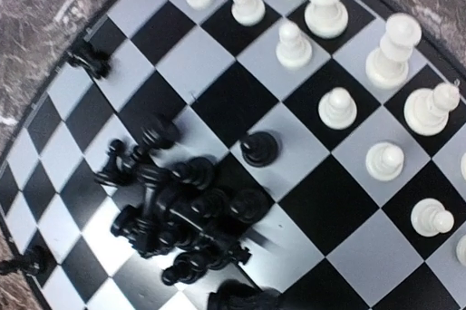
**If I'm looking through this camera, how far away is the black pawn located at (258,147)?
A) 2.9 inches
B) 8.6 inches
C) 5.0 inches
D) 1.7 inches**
C)

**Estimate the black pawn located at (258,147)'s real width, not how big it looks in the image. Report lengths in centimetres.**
1.5 centimetres

